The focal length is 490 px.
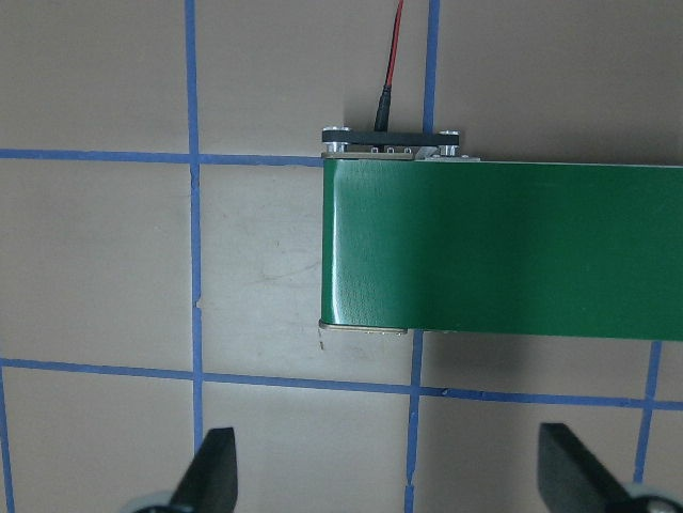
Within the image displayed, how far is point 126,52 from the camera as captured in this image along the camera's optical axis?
50.2 cm

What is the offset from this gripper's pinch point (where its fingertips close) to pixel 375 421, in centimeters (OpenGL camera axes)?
(2.1, -12.1, -38.1)

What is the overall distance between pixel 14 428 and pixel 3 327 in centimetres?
12.4

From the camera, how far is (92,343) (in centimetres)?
55.7

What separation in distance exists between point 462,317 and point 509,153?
172 millimetres

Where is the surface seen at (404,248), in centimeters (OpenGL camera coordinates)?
(5.3, 0.9, -43.5)

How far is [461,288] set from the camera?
0.436 metres

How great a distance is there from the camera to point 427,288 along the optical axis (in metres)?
0.438

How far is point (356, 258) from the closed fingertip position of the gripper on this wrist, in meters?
0.286

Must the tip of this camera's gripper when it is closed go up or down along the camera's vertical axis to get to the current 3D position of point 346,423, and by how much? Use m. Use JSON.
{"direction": "down", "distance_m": 0.124}

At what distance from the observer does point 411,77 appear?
48.2 cm

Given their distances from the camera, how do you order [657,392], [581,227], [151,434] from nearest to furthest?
[581,227], [657,392], [151,434]

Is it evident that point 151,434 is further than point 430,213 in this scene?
Yes

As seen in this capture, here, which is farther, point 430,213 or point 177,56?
point 177,56

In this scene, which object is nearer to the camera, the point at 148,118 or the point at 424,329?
the point at 424,329

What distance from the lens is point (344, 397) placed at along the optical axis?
540 mm

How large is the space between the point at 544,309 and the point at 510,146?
0.532 ft

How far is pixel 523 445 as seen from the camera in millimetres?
529

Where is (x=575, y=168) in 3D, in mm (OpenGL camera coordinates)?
(193, 75, -412)

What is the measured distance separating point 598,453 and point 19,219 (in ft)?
2.208

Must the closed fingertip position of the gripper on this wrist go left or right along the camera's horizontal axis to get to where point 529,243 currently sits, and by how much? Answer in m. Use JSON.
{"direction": "right", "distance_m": 0.147}

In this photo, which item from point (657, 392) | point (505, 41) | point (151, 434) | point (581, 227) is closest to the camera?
point (581, 227)

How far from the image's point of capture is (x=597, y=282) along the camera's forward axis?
0.425 m

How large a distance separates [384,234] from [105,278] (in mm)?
320

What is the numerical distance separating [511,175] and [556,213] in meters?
0.050

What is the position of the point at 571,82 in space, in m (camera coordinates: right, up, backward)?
(0.216, 0.167, -0.469)

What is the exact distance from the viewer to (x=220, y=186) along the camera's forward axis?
0.515 meters
